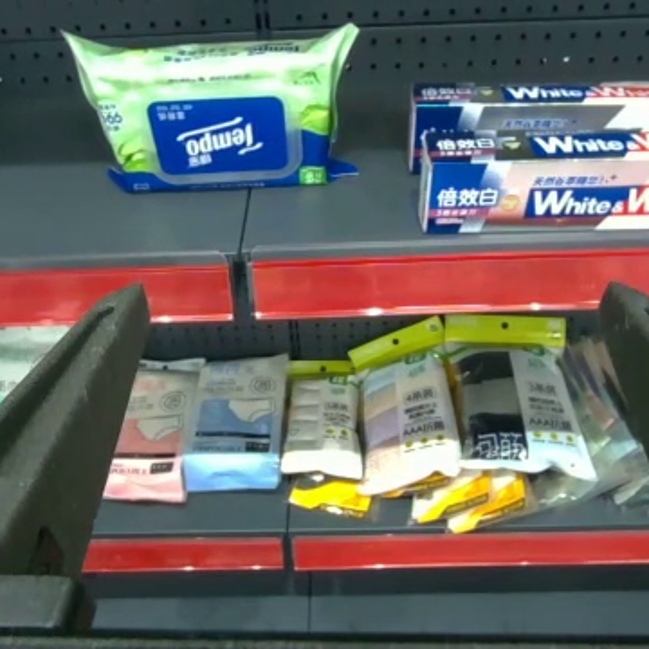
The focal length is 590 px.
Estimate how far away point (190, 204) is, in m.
0.441
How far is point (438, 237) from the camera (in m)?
0.389
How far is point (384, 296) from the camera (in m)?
0.385
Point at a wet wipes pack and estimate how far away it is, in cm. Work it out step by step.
Position in the image: (215, 109)
Edges: (98, 112), (334, 105)
Size in pixels = √((334 - 98)² + (112 - 105)²) = 236 px
Actual size ≈ 16.3 cm
Distance from the camera = focal length · actual size / size in pixels = 590 · 16.3 / 236 = 40.8 cm
